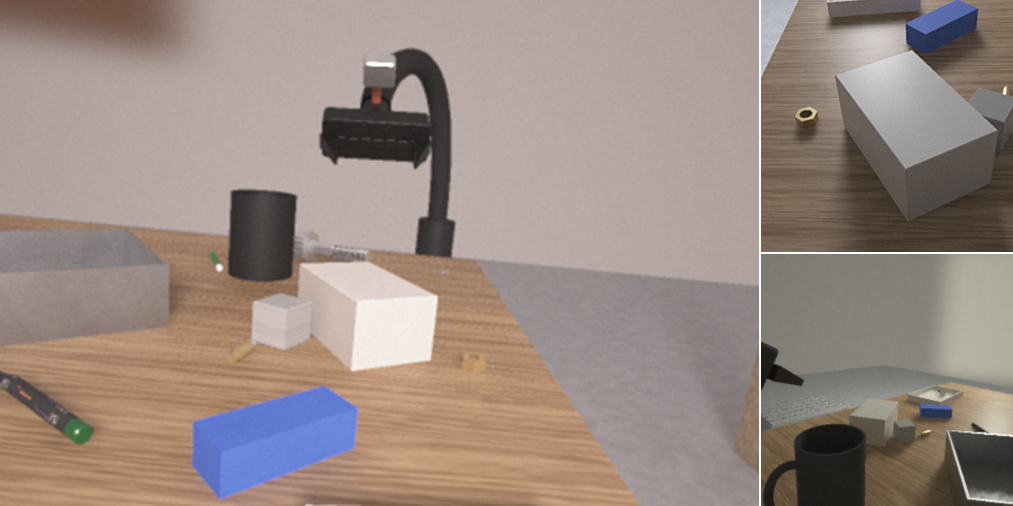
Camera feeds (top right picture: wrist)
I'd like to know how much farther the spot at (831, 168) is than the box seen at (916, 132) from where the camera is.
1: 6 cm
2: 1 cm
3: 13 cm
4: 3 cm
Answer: 1: 6 cm
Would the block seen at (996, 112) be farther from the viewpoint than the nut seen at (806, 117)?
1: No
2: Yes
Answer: 1: No
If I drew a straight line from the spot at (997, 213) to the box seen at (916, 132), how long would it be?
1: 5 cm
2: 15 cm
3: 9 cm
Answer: 3: 9 cm
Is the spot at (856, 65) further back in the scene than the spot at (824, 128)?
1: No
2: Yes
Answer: 2: Yes
